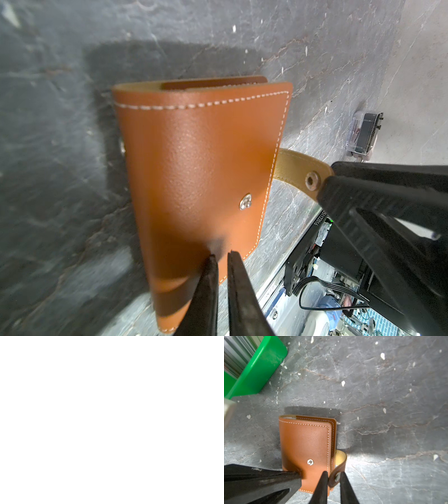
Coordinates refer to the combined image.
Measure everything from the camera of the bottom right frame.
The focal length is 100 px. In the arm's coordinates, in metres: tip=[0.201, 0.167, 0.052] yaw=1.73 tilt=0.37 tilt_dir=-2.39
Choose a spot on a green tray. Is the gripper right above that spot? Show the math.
Green tray: pixel (262, 368)
Spot straight below the gripper: (333, 474)
Error right in the image ≈ -0.087 m
Error up in the image ≈ 0.102 m
Image right, in the arm's axes = (cos(yaw), sin(yaw)) = (cos(1.73), sin(1.73)) = (-0.159, 0.987)
Image up, in the arm's axes = (-sin(yaw), cos(yaw)) = (-0.987, -0.159)
Move = error right × image right + error up × image up = -0.087 × (-0.159, 0.987) + 0.102 × (-0.987, -0.159) = (-0.087, -0.102) m
Goal = tip + move = (0.201, 0.167) + (-0.087, -0.102) = (0.114, 0.065) m
Length of the move = √((-0.087)² + (-0.102)²) = 0.134 m
Lined up (within 0.02 m)? 0.134 ≥ 0.02, so no
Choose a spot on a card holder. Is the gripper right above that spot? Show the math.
Card holder: pixel (305, 446)
Spot straight below the gripper: (333, 474)
Error right in the image ≈ -0.040 m
Error up in the image ≈ 0.017 m
Image right, in the arm's axes = (cos(yaw), sin(yaw)) = (cos(1.73), sin(1.73)) = (-0.159, 0.987)
Image up, in the arm's axes = (-sin(yaw), cos(yaw)) = (-0.987, -0.159)
Move = error right × image right + error up × image up = -0.040 × (-0.159, 0.987) + 0.017 × (-0.987, -0.159) = (-0.010, -0.042) m
Goal = tip + move = (0.201, 0.167) + (-0.010, -0.042) = (0.191, 0.125) m
Length of the move = √((-0.010)² + (-0.042)²) = 0.043 m
Lined up (within 0.02 m)? 0.043 ≥ 0.02, so no
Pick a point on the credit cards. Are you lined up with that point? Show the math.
Credit cards: pixel (229, 354)
Spot straight below the gripper: (333, 474)
Error right in the image ≈ -0.100 m
Error up in the image ≈ 0.109 m
Image right, in the arm's axes = (cos(yaw), sin(yaw)) = (cos(1.73), sin(1.73)) = (-0.159, 0.987)
Image up, in the arm's axes = (-sin(yaw), cos(yaw)) = (-0.987, -0.159)
Move = error right × image right + error up × image up = -0.100 × (-0.159, 0.987) + 0.109 × (-0.987, -0.159) = (-0.092, -0.116) m
Goal = tip + move = (0.201, 0.167) + (-0.092, -0.116) = (0.109, 0.051) m
Length of the move = √((-0.092)² + (-0.116)²) = 0.148 m
Lined up (within 0.02 m)? 0.148 ≥ 0.02, so no
